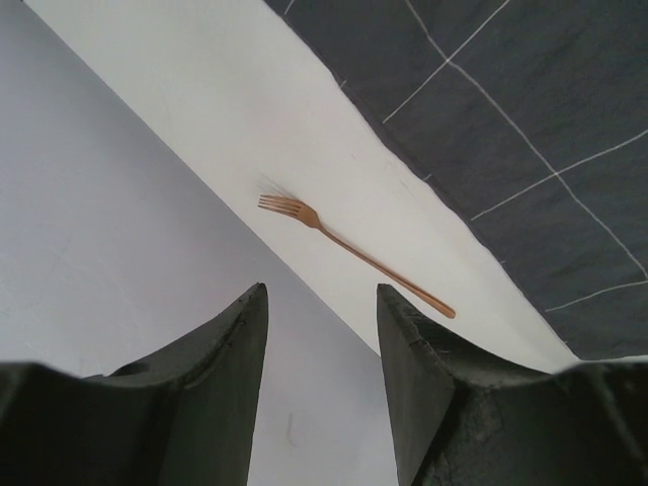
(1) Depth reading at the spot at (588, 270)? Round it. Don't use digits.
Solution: Twenty-seven centimetres
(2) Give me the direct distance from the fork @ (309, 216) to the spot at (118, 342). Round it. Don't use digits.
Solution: Twenty-three centimetres
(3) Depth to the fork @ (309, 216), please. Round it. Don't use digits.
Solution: Thirty-eight centimetres
